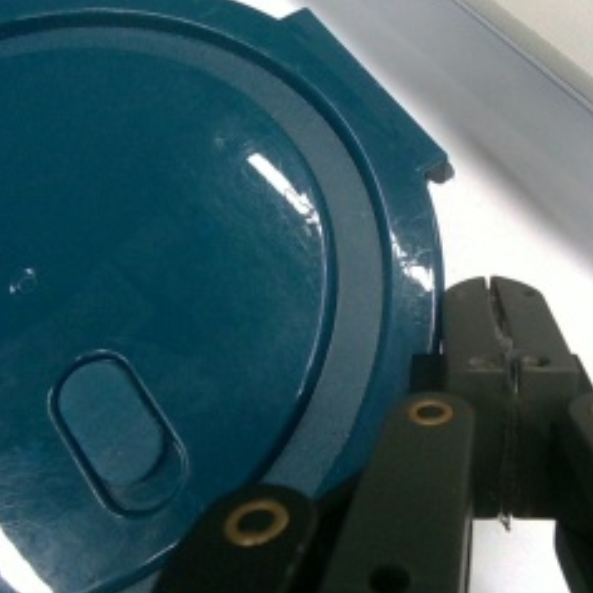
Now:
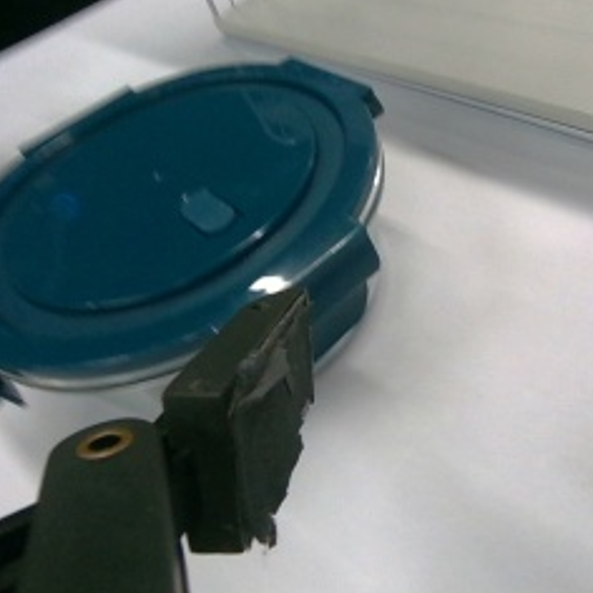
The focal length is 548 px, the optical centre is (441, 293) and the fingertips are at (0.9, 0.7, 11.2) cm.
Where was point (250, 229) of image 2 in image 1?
[202, 507]
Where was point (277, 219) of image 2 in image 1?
[247, 482]
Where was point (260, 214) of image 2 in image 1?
[215, 469]
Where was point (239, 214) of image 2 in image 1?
[172, 452]
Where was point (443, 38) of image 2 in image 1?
out of view
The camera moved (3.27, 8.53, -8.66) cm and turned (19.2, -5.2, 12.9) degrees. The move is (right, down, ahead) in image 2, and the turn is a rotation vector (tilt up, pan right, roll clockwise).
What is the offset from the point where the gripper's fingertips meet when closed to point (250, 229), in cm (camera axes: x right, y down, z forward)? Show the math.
In image 1: (202, 507)
Lens distortion: small
Corrected for the turn = (202, 507) rotated by (-19.2, 5.2, -12.9) degrees = (297, 805)
Disparity in y = 805 − 229 = 576 px
Pixels from centre = 805 − 293 = 512 px
Depth = (focal length × move down − pixels from centre × move ahead) / disparity = (548 × 8.53 − 512 × (-8.66)) / 576 = (4674.44 − (-4433.92)) / 576 = 9108.36 / 576 = 15.8 cm
Right of the camera = (x − centre x) × depth / focal length = (250 − 441) × 15.8 / 548 = -5.5 cm
Down from the camera = (y − centre y) × depth / focal length = (229 − 293) × 15.8 / 548 = -1.8 cm
From the fingertips = (right, down, depth) − fingertips = (-5.5, -1.8, 15.8) − (0.9, 0.7, 11.2) = (-6.4, -2.5, 4.6) cm
Between the fingers? no
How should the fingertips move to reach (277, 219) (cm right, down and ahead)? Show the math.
In image 1: (247, 482)
Lens distortion: small
Corrected for the turn = (247, 482) rotated by (-19.2, 5.2, -12.9) degrees = (345, 758)
Disparity in y = 758 − 219 = 539 px
Pixels from centre = 758 − 293 = 465 px
Depth = (focal length × move down − pixels from centre × move ahead) / disparity = (548 × 8.53 − 465 × (-8.66)) / 539 = (4674.44 − (-4026.9)) / 539 = 8701.34 / 539 = 16.1 cm
Right of the camera = (x − centre x) × depth / focal length = (277 − 441) × 16.1 / 548 = -4.8 cm
Down from the camera = (y − centre y) × depth / focal length = (219 − 293) × 16.1 / 548 = -2.2 cm
From the fingertips = (right, down, depth) − fingertips = (-4.8, -2.2, 16.1) − (0.9, 0.7, 11.2) = (-5.7, -2.9, 4.9) cm
Between the fingers? no
